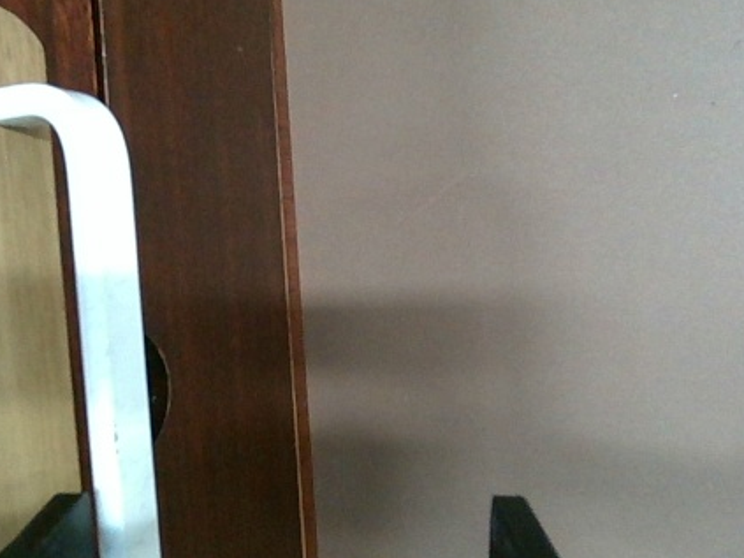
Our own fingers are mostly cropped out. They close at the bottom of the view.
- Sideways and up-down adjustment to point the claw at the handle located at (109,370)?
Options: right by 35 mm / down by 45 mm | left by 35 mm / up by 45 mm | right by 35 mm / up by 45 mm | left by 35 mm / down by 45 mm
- left by 35 mm / up by 45 mm
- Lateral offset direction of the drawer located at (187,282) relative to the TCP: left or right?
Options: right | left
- left
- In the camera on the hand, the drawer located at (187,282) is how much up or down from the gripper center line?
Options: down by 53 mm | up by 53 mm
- up by 53 mm
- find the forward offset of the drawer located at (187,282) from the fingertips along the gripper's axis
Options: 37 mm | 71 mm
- 71 mm
